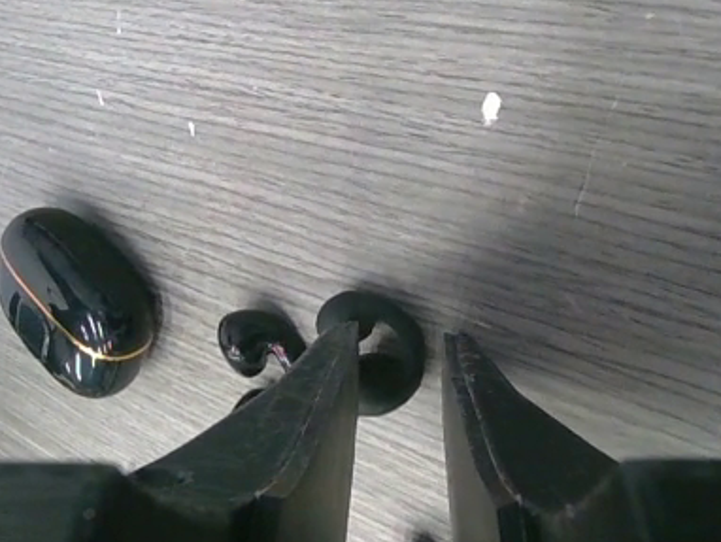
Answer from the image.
Q: Teleop here, how wide is the closed black oval case so I can set the jaws?
[A] 0.052 meters [B] 0.024 meters
A: A
Q: The closed black oval case is how far from the camera?
[A] 0.102 meters [B] 0.192 meters [C] 0.054 meters
A: B
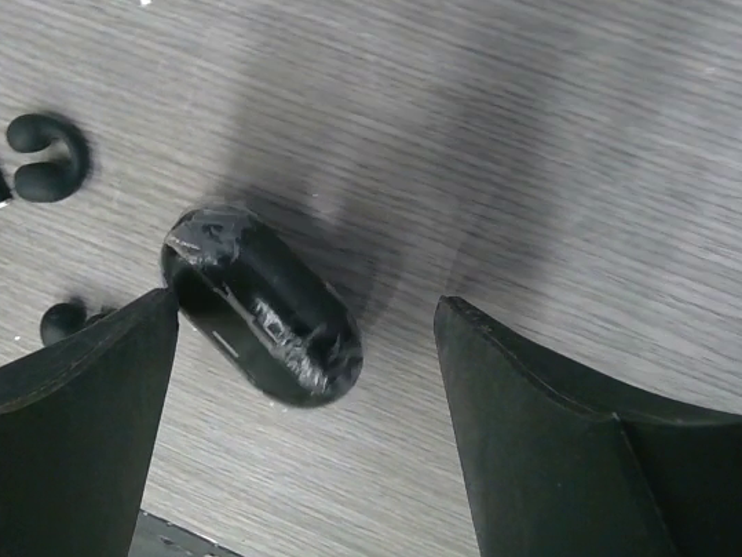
Q: Teleop here, how wide is the case so I can set the jaws?
[A] 0.018 meters [B] 0.031 meters [C] 0.006 meters [D] 0.010 meters
A: B
Q: The case is how far from the camera?
[A] 0.549 meters [B] 0.061 meters [C] 0.127 meters [D] 0.264 meters
A: C
